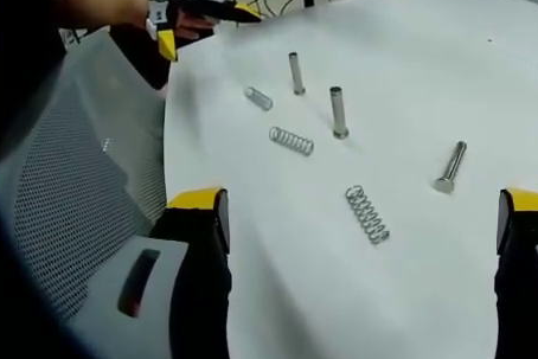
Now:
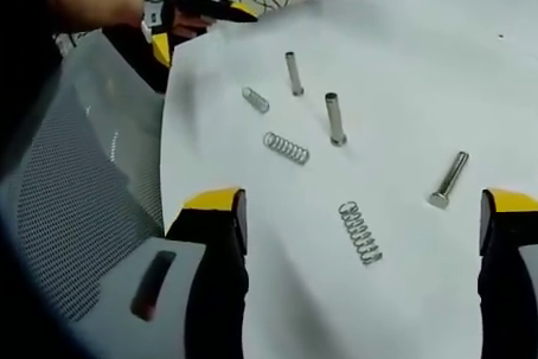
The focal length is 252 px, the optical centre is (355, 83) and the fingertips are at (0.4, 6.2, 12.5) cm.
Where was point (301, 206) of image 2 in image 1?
[307, 193]
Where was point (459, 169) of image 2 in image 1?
[459, 157]
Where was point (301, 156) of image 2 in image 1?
[306, 148]
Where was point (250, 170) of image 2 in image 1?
[255, 162]
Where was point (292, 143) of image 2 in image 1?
[297, 136]
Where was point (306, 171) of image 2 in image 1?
[310, 161]
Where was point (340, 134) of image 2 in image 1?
[343, 127]
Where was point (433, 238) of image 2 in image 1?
[438, 220]
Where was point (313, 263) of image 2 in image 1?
[321, 245]
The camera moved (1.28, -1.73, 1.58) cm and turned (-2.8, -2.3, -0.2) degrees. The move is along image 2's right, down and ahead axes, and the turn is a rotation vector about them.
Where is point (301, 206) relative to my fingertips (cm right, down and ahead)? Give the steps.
Same point in image 1: (307, 193)
Lens distortion: too large to triangulate
Depth ≈ 19.1 cm
Right of the camera ≈ -4.5 cm
Down from the camera ≈ 10.4 cm
From the fingertips = (right, down, depth) - fingertips = (-4.5, 10.4, 19.1) - (0.4, 6.2, 12.5) = (-4.9, 4.2, 6.6) cm
Is that point where the fingertips would close? no
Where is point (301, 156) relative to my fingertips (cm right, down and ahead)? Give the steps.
Same point in image 1: (306, 148)
Lens distortion: small
Corrected for the turn = (306, 148) rotated by (2.8, 2.3, 0.2) degrees = (317, 134)
Disparity in y = 134 - 156 = -22 px
Pixels from centre = 134 - 83 = 51 px
Depth = (focal length * move down - pixels from centre * move ahead) / disparity = (252 * (-1.73) - 51 * 1.58) / (-22) = (-435.96 - 80.58) / (-22) = -516.54 / (-22) = 23.5 cm
Right of the camera ≈ -5.2 cm
Down from the camera ≈ 7.2 cm
From the fingertips = (right, down, depth) - fingertips = (-5.2, 7.2, 23.5) - (0.4, 6.2, 12.5) = (-5.6, 1.0, 11.0) cm
Is that point where the fingertips would close? no
